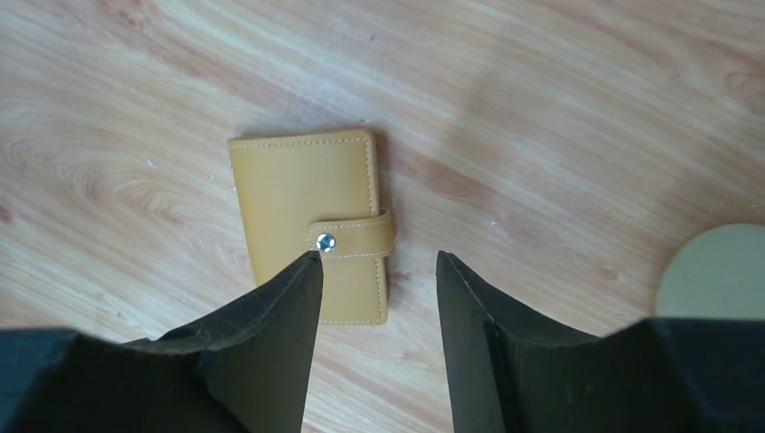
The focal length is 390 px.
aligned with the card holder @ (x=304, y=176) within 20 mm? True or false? false
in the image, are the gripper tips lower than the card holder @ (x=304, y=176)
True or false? true
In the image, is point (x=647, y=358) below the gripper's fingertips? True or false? true
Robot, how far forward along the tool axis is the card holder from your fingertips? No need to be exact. 55 mm
